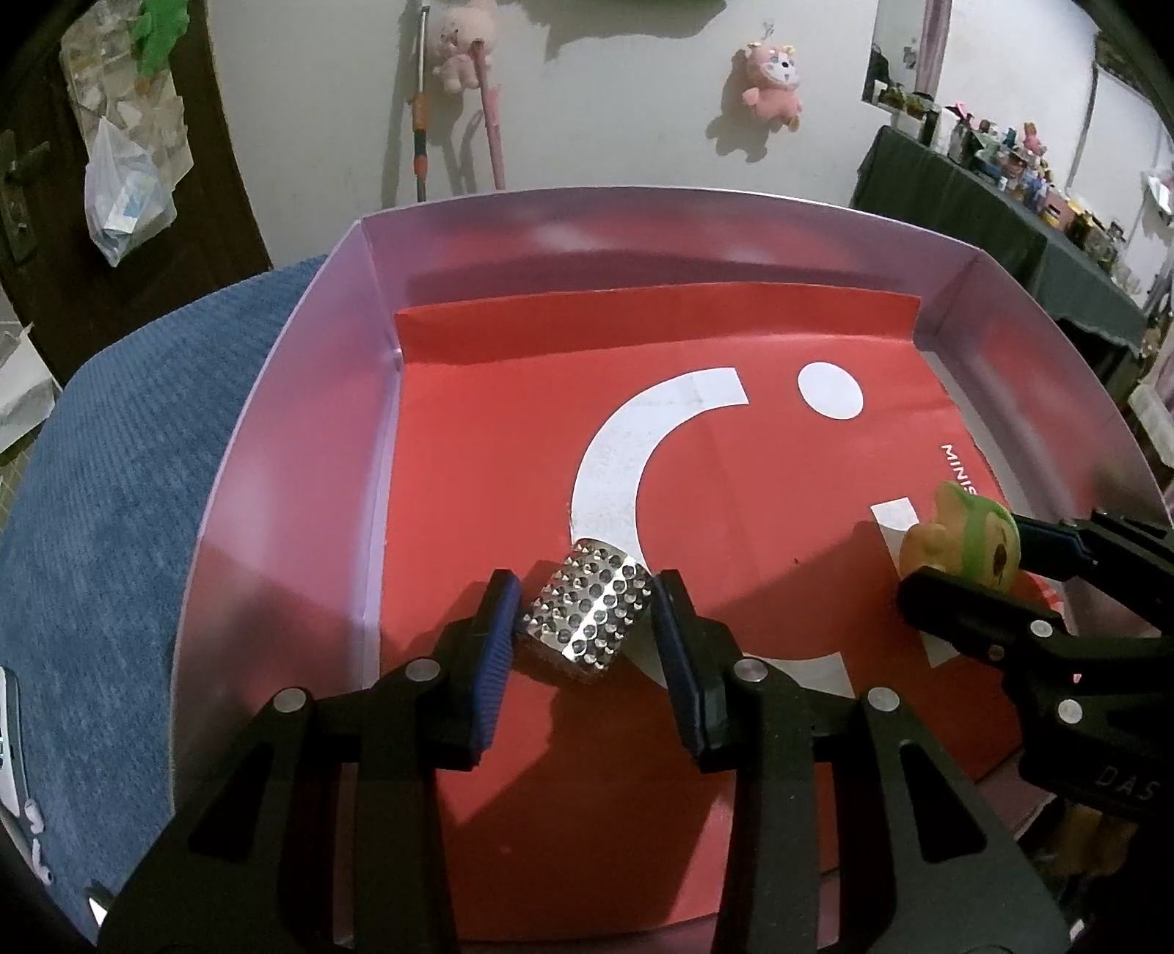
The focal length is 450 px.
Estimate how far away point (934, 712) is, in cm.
9.8
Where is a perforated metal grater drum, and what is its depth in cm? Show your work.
Location: (588, 621)
Edge pixels: (549, 579), (626, 636)
Apparent size = sqrt((626 - 549)^2 + (636 - 579)^2) = 96 px
Actual size: about 2.3 cm
Depth = focal length * actual size / apparent size = 450 * 2.3 / 96 = 10.8 cm
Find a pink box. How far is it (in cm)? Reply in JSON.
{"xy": [294, 412], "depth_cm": 9.9}
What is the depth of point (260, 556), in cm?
7.8
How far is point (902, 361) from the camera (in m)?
0.19
